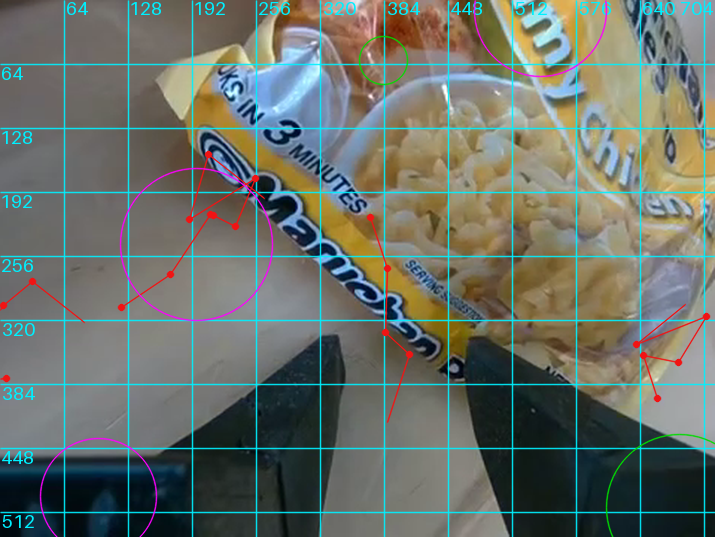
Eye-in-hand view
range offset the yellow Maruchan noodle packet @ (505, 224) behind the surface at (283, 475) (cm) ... 4
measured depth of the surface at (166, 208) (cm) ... 9
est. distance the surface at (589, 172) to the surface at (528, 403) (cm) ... 6
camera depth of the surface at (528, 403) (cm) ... 7
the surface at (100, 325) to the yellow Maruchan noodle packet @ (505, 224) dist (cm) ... 8
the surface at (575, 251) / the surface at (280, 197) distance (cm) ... 6
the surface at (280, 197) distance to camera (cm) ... 8
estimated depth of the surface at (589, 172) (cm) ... 10
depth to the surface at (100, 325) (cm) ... 9
